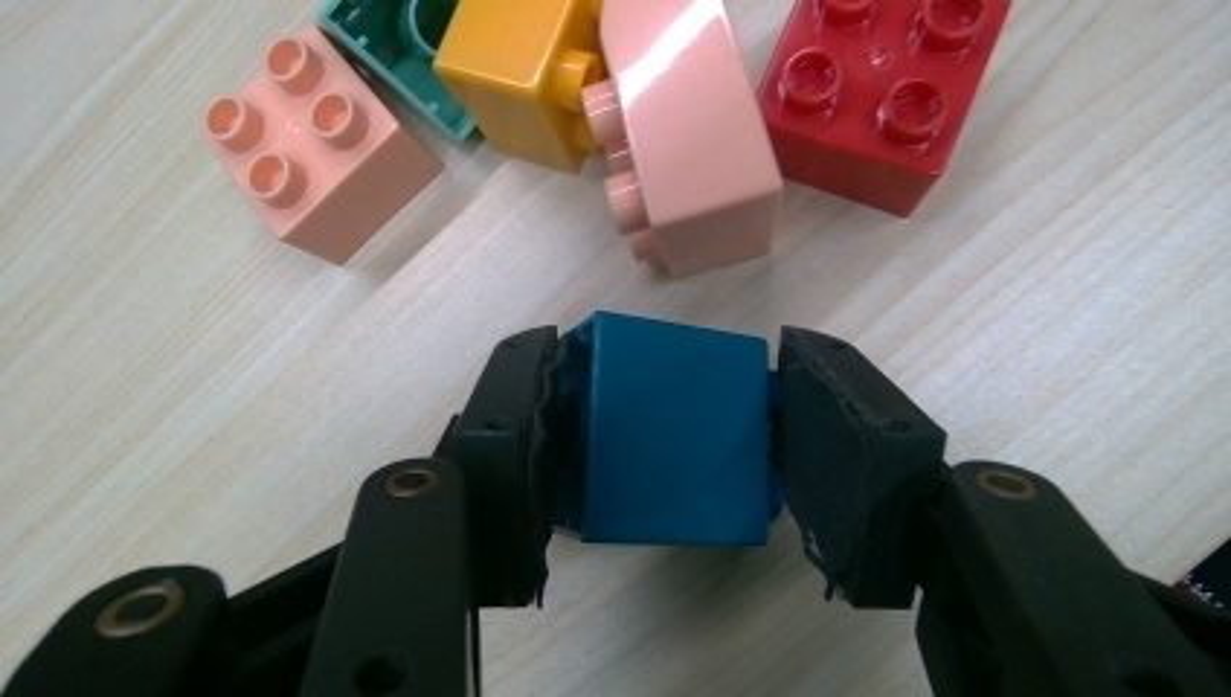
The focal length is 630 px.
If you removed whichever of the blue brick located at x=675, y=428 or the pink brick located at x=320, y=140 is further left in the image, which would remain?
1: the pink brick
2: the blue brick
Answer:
2
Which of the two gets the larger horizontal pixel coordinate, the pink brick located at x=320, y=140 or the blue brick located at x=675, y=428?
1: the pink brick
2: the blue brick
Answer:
2
